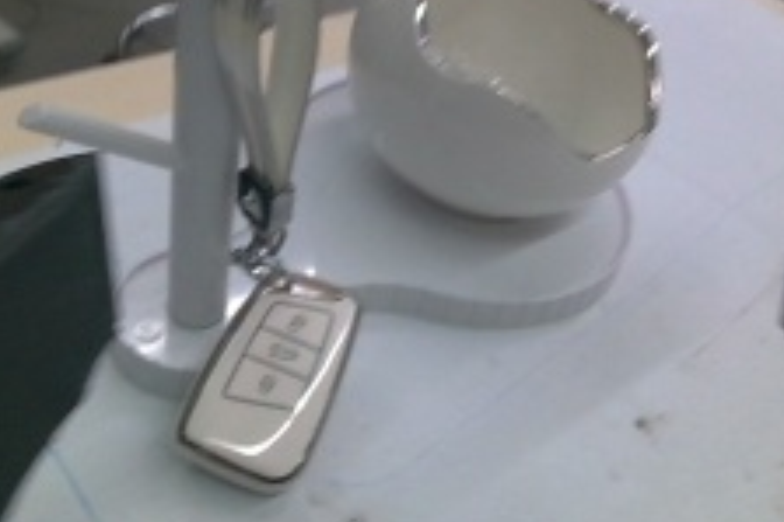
Operator: What's the grasp width for the white key fob? Tell me briefly.
Robot: The physical width of the white key fob comes out to 4.0 cm.
Operator: How far is the white key fob from me, looking through this camera? Tell me briefly.
Robot: The depth of the white key fob is 23.3 cm.
